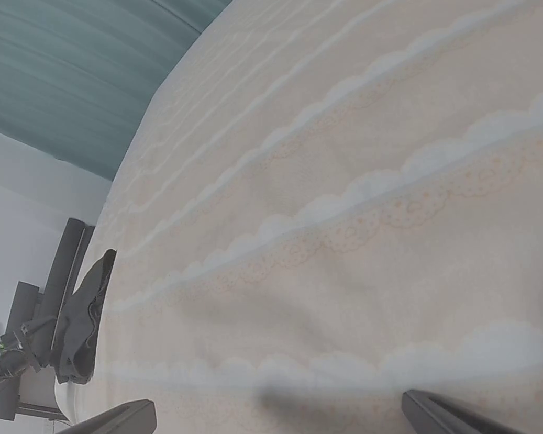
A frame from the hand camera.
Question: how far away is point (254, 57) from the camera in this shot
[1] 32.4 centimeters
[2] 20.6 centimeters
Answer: [1]

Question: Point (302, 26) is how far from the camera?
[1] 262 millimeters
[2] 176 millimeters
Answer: [1]

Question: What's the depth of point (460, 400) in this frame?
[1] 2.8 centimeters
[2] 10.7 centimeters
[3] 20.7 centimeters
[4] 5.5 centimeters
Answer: [4]

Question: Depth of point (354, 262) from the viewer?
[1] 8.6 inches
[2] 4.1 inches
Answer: [2]

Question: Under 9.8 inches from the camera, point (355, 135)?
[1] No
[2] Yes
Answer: [2]

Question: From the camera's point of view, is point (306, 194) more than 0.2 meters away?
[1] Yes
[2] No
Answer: [2]

